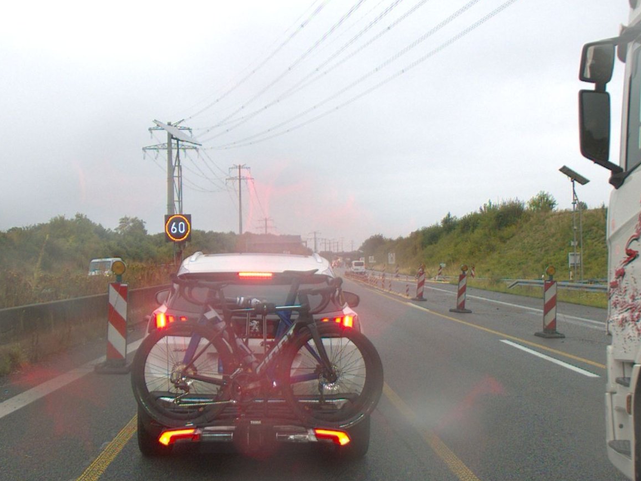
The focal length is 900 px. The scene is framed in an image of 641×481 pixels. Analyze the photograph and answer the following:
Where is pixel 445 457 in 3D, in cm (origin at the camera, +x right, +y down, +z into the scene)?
(97, 161, 699)

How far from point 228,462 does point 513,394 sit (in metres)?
5.70

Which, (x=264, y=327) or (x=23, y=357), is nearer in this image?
(x=264, y=327)

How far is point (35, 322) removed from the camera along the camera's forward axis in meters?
13.7

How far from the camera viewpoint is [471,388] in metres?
11.3

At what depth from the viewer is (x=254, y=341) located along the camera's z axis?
6.30m

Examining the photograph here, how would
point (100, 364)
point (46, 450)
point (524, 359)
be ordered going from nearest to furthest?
point (46, 450), point (100, 364), point (524, 359)

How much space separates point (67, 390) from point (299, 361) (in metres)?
5.02

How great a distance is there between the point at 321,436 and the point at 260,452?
400 millimetres

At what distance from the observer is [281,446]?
571 centimetres

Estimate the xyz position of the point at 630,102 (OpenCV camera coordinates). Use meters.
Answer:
(1.68, -0.71, 4.98)

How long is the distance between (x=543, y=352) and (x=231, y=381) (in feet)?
34.9

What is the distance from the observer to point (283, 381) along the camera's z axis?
19.7 feet

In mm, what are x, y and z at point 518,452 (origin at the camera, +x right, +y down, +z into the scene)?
(1609, 1637, 7332)

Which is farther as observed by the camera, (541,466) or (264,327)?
(541,466)

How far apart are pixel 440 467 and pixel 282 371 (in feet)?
5.16

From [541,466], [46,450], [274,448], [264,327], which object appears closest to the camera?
[274,448]

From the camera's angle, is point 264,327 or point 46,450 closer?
point 264,327

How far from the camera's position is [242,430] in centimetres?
566

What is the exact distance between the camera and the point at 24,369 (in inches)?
482

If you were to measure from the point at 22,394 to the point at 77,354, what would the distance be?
4.31 metres

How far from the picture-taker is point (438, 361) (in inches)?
562

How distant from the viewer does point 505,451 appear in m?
7.42
